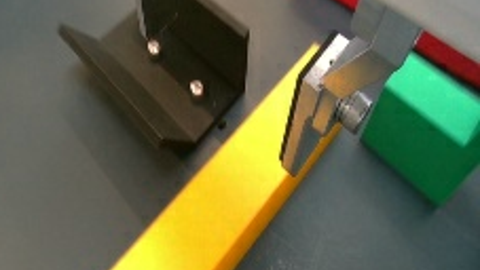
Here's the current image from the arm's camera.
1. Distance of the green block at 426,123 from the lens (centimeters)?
Around 19.8 centimeters
